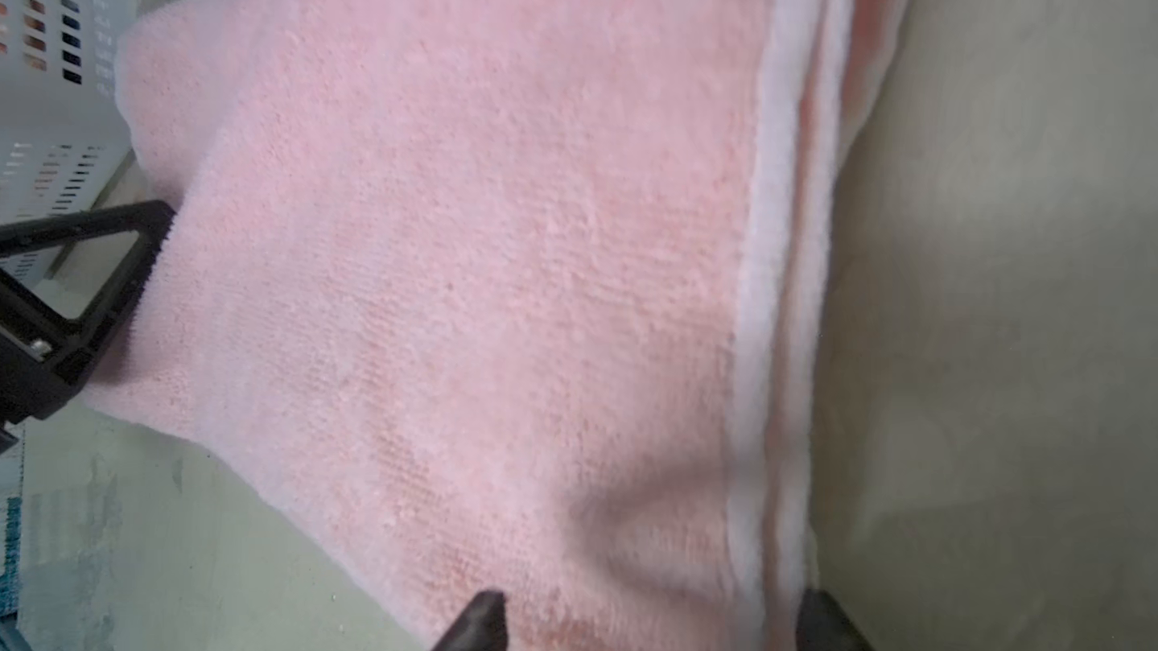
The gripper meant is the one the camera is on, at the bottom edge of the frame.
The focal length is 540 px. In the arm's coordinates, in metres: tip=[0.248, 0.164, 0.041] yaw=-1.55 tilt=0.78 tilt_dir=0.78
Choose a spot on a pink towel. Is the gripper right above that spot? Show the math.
Pink towel: pixel (492, 135)
Going straight down, the gripper lands at: (661, 617)
Gap right in the image ≈ -0.037 m
Gap up in the image ≈ 0.089 m
Image right, in the arm's axes = (cos(yaw), sin(yaw)) = (cos(-1.55), sin(-1.55)) = (0.021, -1.000)
Image up, in the arm's axes = (-sin(yaw), cos(yaw)) = (1.000, 0.021)
Move = gap right * image right + gap up * image up = -0.037 * (0.021, -1.000) + 0.089 * (1.000, 0.021) = (0.088, 0.039) m
New position = tip + move = (0.248, 0.164) + (0.088, 0.039) = (0.336, 0.203) m
Distance to move = sqrt(0.088^2 + 0.039^2) = 0.096 m
Lined up (within 0.02 m)? 0.096 >= 0.02, so no
